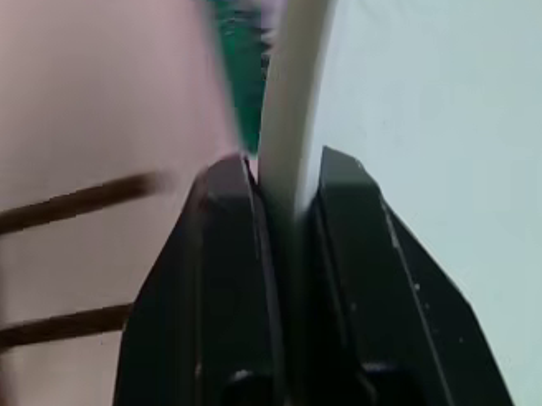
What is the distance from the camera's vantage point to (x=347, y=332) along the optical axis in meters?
0.066

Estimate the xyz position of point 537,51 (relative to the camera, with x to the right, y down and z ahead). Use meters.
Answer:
(0.065, -0.037, 0.163)

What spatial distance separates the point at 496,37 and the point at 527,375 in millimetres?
84

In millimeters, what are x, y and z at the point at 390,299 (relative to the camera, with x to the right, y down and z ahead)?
(12, 10, 69)

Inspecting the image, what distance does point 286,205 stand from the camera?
78 millimetres

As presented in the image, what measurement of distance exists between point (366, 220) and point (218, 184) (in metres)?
0.018

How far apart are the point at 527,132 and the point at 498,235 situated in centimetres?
2.7

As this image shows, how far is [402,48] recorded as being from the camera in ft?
0.411

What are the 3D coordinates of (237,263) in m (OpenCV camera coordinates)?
(-0.004, 0.006, 0.070)

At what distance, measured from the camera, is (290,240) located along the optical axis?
3.06 inches

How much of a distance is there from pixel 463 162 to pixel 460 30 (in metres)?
0.028

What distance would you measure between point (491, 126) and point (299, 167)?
0.290 feet

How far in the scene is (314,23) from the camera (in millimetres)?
77

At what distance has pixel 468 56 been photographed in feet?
0.465

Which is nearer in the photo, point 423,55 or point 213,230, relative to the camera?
point 213,230

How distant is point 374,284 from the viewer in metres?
0.070

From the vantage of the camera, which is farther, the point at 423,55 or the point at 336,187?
the point at 423,55

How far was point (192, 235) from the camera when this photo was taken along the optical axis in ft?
0.241

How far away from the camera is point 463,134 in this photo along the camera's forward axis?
143mm
